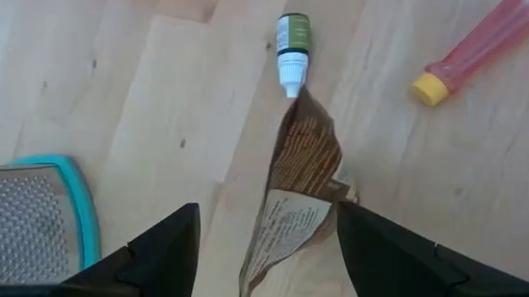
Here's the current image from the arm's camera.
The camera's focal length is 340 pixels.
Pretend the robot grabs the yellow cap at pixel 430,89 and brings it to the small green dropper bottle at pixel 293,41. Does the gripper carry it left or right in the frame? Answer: Left
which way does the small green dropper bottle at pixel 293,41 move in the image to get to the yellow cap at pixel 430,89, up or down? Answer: Down
